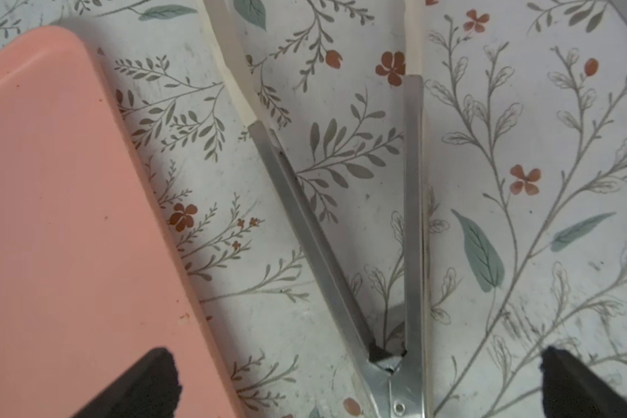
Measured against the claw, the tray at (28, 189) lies left.
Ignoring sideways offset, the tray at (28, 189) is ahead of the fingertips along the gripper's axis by 117 millimetres.
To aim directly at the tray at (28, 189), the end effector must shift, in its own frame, down.
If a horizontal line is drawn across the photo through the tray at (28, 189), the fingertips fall below it.
